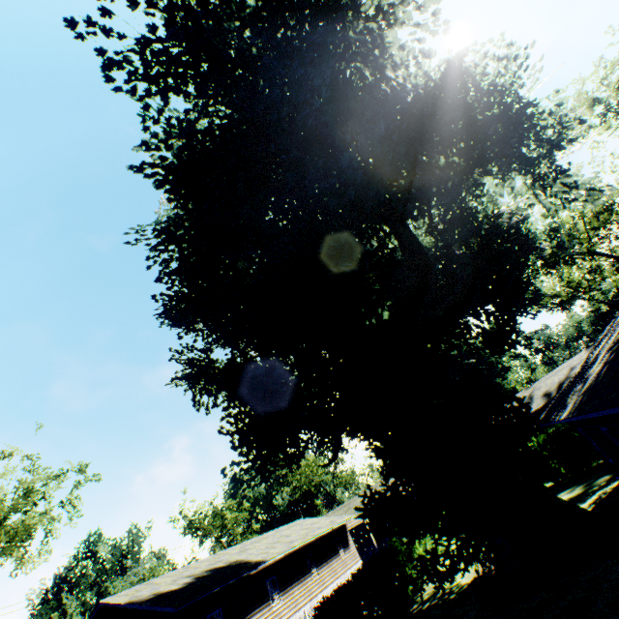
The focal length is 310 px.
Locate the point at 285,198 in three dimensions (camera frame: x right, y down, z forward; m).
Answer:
(-1.27, -5.95, 16.64)

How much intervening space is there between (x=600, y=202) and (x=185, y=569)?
3205 cm

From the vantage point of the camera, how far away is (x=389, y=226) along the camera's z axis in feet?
42.4

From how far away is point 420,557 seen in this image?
38.8 feet

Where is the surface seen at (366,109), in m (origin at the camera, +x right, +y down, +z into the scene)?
(2.15, -7.59, 11.76)

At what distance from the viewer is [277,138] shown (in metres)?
10.4

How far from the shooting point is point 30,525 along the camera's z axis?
72.8 feet

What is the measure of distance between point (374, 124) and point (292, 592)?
2969cm

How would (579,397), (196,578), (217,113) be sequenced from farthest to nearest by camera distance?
(196,578)
(217,113)
(579,397)

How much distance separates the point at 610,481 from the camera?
15.7 meters

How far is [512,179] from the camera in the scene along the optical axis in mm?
13234

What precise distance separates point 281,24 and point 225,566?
28.1m

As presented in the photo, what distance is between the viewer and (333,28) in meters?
8.11

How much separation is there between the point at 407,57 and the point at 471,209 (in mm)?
7614

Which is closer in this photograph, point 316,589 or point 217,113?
point 217,113

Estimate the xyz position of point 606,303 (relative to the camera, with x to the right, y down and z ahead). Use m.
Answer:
(42.04, -0.89, 43.75)

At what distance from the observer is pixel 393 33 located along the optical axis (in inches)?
333

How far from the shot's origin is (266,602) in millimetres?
20047

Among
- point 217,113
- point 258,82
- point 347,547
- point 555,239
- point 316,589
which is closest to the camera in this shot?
point 258,82

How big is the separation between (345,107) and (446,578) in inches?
661

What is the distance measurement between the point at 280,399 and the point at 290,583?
1706cm

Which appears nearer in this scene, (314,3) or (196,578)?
(314,3)

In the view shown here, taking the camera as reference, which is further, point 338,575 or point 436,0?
point 338,575
